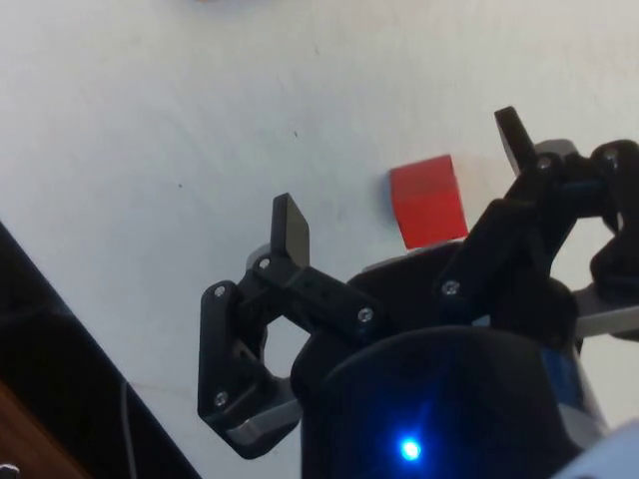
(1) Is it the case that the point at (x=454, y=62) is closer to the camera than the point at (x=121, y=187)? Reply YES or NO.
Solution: YES
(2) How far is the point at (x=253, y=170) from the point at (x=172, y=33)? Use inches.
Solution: 4.8
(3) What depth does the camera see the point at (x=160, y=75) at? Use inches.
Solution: 17.8
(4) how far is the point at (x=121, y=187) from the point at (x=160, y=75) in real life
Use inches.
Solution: 4.5
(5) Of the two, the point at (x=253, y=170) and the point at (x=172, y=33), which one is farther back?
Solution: point at (x=253, y=170)
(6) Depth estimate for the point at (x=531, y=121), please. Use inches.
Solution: 18.0
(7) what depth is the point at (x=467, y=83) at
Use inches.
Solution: 17.4
